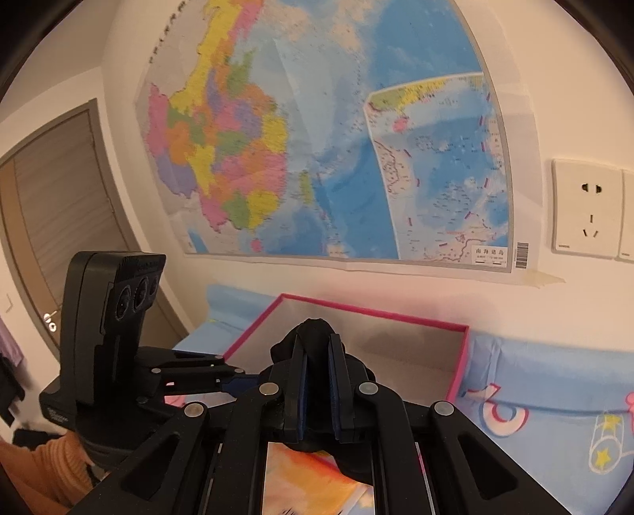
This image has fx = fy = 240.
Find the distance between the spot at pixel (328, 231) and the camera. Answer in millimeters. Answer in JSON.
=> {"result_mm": 318}
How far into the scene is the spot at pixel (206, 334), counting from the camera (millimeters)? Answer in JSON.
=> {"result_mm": 544}
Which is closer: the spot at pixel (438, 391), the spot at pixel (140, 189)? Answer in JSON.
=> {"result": "spot at pixel (438, 391)"}
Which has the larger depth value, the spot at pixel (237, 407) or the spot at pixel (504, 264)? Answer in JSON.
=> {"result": "spot at pixel (504, 264)"}
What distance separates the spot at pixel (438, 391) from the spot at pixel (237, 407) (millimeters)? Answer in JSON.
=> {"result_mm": 268}
